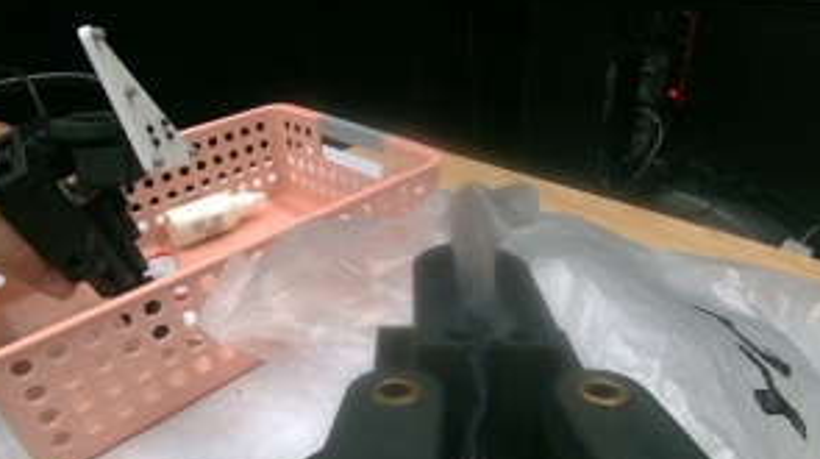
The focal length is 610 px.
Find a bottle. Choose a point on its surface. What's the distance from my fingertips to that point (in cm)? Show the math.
Where the fingertips would meet: at (463, 313), depth ~ 11.2 cm
Bottle: at (207, 215), depth ~ 47.7 cm
Ahead = object depth - fingertip depth = 47.7 - 11.2 = 36.5 cm
Right of the fingertips ~ -17.4 cm
Down from the fingertips ~ -5.6 cm
Straight-line distance = sqrt(ahead**2 + right**2 + down**2) = sqrt(36.5**2 + (-17.4)**2 + (-5.6)**2) = 40.8 cm
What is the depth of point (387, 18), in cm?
139.1
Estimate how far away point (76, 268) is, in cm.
31.7
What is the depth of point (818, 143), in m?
1.540
